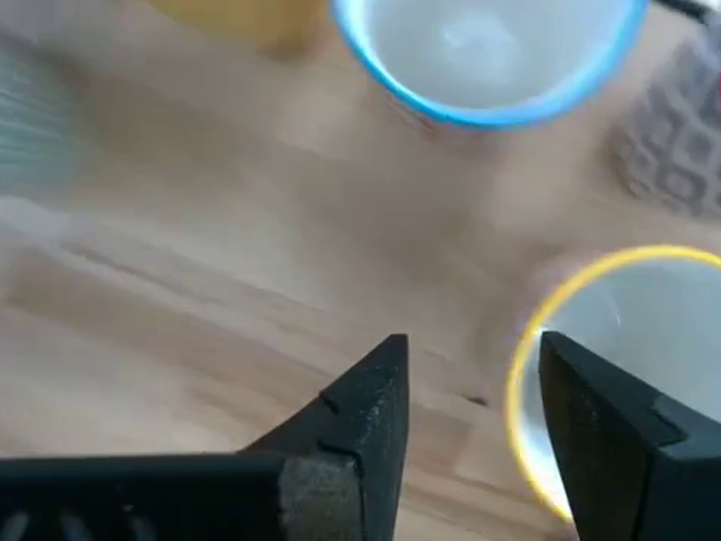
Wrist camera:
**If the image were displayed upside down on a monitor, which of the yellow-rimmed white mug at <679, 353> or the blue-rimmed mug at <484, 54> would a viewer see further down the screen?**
the blue-rimmed mug

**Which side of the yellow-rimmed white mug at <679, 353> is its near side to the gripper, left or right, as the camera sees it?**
left

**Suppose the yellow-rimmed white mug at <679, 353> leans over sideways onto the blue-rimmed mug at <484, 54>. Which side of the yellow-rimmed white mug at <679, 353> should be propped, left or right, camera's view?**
left

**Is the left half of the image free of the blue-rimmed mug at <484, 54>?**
yes

